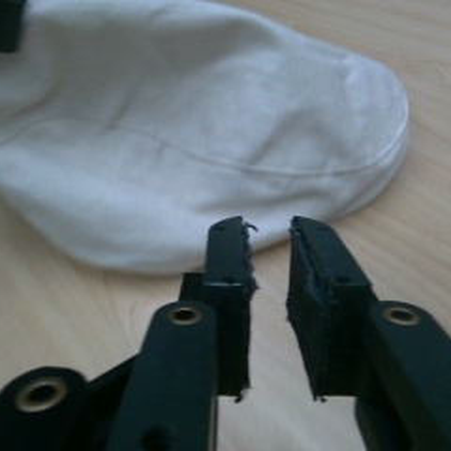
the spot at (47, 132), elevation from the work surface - 6.2cm.
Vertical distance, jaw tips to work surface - 8.3cm.
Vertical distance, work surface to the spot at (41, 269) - 0.0cm.
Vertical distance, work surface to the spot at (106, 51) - 9.1cm.
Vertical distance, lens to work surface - 17.2cm.
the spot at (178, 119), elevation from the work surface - 5.7cm.
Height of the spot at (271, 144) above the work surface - 4.6cm.
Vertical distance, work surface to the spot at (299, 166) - 3.5cm.
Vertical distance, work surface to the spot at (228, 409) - 0.0cm.
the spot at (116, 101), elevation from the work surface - 6.9cm.
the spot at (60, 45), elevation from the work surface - 9.7cm.
